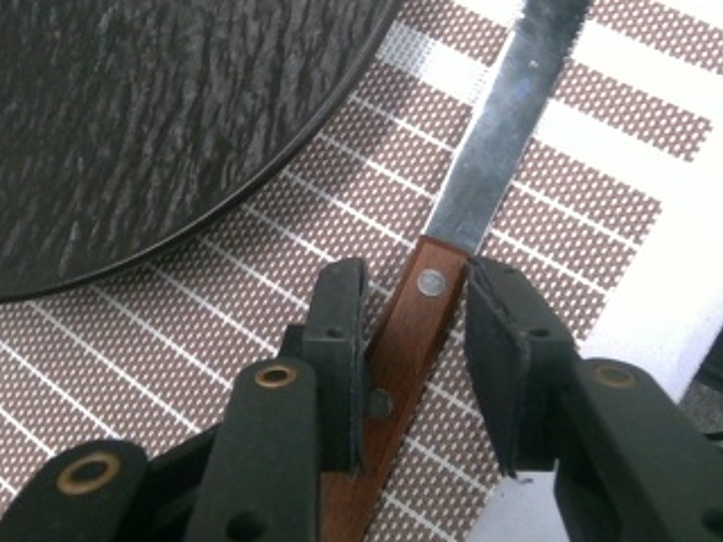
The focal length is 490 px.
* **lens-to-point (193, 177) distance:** 10cm
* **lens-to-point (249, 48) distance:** 11cm
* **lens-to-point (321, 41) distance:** 11cm
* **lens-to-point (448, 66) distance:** 12cm
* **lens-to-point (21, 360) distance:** 12cm
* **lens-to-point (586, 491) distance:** 6cm
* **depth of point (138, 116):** 12cm
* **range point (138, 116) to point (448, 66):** 8cm
